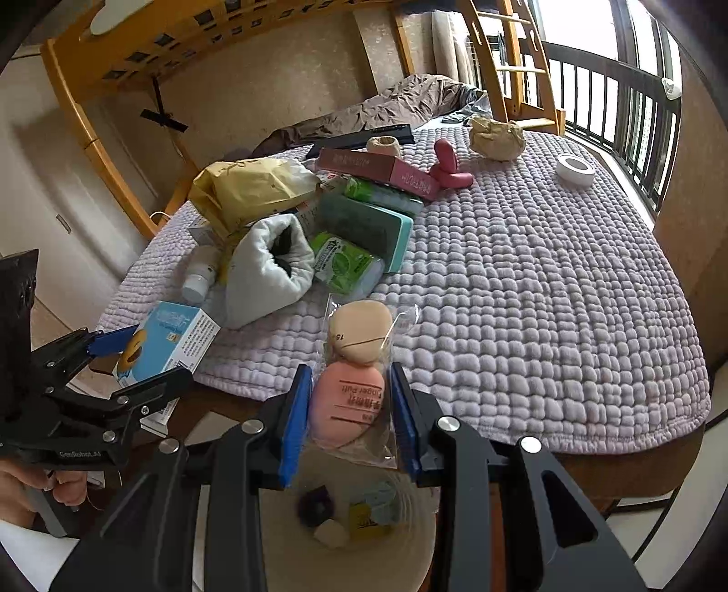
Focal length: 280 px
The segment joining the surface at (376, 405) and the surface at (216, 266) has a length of 8.5 inches.
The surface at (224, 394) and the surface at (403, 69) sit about 107.0 inches from each other.
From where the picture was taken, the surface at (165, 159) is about 66.8 inches away.
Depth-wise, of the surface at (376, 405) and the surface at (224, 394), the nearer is the surface at (376, 405).
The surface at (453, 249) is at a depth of 7.8 inches.
